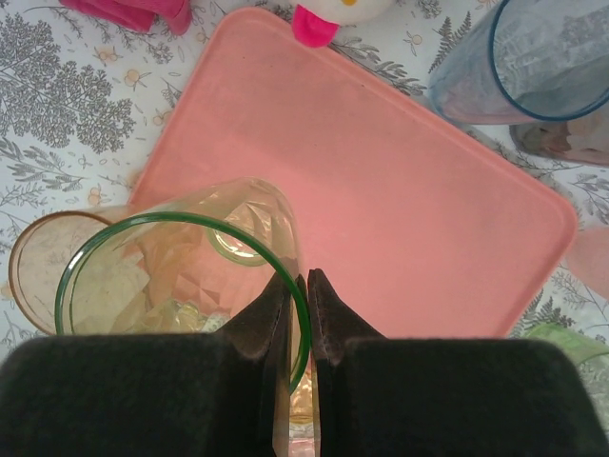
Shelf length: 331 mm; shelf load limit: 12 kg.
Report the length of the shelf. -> 331 mm
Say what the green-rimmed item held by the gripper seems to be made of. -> Clear plastic or glass.
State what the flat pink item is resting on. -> A floral-patterned cloth or surface.
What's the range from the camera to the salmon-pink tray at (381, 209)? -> I'd estimate 35.5 centimeters.
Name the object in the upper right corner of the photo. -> It is a clear, bluish cup.
